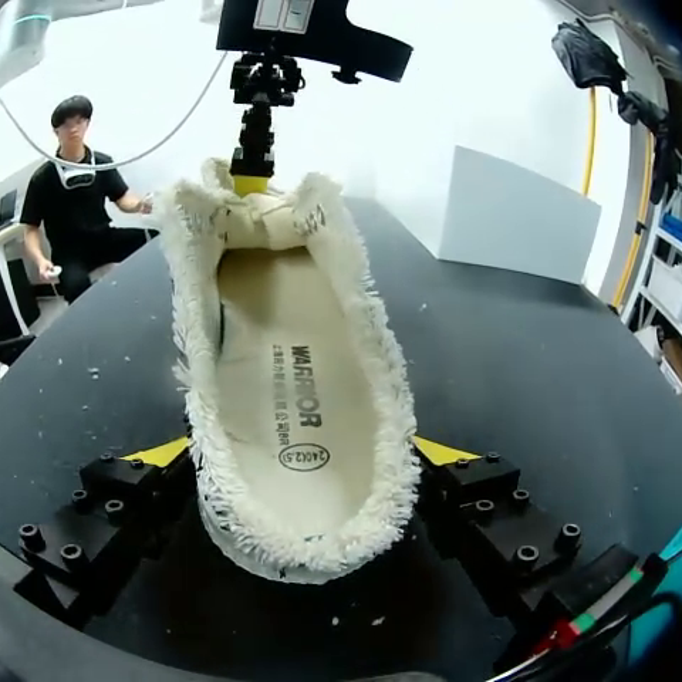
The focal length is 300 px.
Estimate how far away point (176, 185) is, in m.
0.107
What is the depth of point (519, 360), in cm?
17.8
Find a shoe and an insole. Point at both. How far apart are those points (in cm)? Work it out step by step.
Shoe: at (290, 370), depth ≈ 12.9 cm
Insole: at (299, 419), depth ≈ 11.3 cm
Offset in the image plane ≈ 1.8 cm
Depth offset = 12.9 - 11.3 = 1.6 cm
Total distance = √(offset in the image plane² + depth offset²) = √(1.8² + 1.6²) = 2.4 cm
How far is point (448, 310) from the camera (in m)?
0.230
